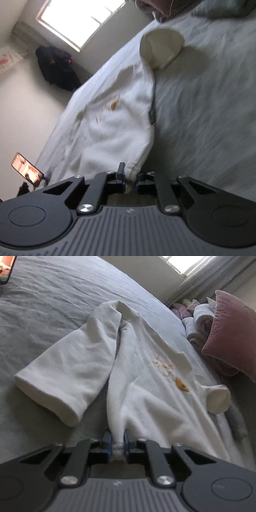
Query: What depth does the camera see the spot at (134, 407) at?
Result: 196 mm.
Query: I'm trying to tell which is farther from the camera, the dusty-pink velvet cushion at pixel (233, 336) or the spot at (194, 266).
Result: The spot at (194, 266).
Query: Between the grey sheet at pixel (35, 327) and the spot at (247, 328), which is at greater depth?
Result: The spot at (247, 328).
